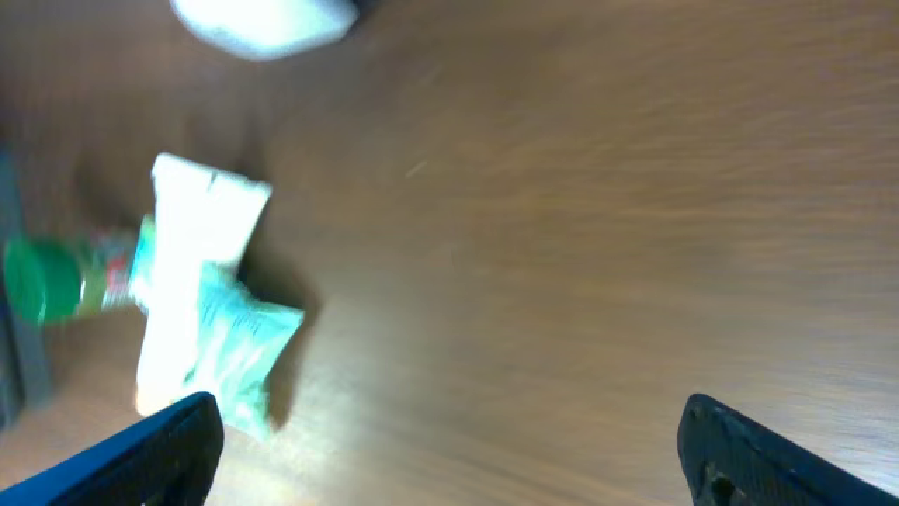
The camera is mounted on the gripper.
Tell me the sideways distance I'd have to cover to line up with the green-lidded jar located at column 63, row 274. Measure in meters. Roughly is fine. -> Left: 0.30 m.
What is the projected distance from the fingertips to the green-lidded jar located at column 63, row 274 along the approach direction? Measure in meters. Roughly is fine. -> 0.24 m.
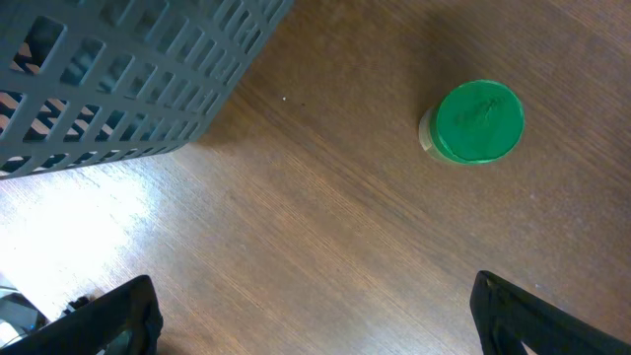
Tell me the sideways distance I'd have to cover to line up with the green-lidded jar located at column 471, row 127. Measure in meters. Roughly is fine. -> Right: 0.12 m.
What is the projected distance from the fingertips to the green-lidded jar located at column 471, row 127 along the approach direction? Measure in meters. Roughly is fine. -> 0.17 m.
